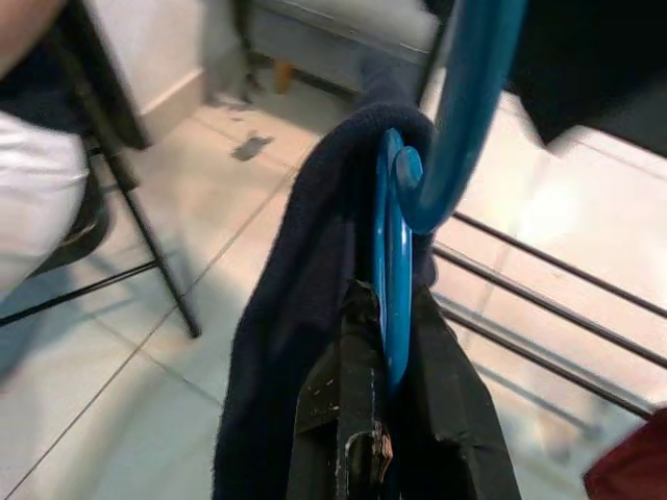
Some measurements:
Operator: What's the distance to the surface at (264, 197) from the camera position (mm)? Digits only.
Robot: 893
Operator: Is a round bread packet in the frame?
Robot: No
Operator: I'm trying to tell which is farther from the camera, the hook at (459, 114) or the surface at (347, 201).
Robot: surface at (347, 201)
